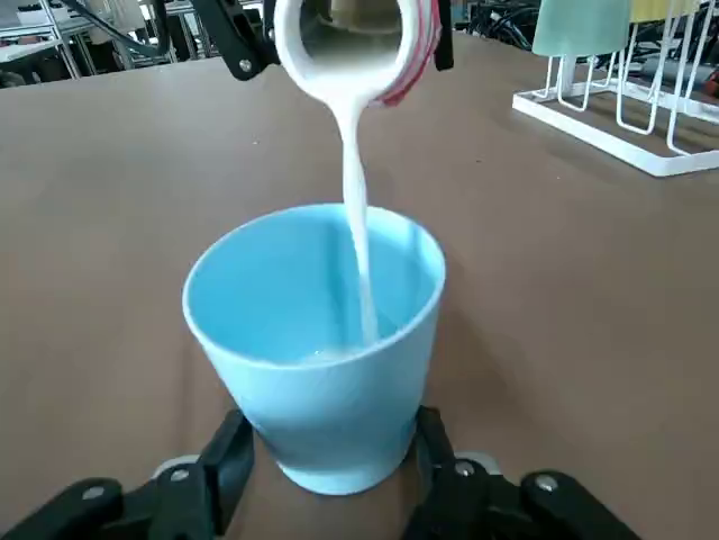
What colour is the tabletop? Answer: Brown
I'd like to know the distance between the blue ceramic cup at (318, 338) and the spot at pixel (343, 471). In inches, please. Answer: 2.2
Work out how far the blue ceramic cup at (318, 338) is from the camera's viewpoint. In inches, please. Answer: 7.1
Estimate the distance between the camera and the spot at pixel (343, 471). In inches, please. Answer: 5.6
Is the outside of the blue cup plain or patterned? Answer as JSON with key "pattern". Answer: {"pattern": "plain"}
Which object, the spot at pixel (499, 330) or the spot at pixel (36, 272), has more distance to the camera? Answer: spot at pixel (36, 272)
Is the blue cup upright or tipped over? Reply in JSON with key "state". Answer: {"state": "upright"}
